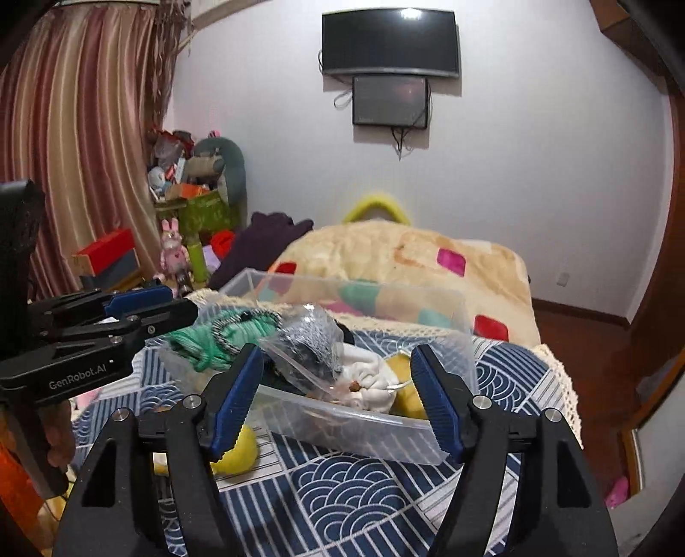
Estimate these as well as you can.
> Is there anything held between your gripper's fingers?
No, nothing
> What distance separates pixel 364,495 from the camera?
151 millimeters.
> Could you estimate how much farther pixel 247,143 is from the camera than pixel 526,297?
931 millimeters.
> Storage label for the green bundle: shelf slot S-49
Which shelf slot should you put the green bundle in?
Slot S-49
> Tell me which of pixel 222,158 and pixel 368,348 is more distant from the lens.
Pixel 222,158.
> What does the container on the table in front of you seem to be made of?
It seems to be made of clear plastic.
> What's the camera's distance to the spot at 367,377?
181 millimeters.
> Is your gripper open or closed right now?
It's open
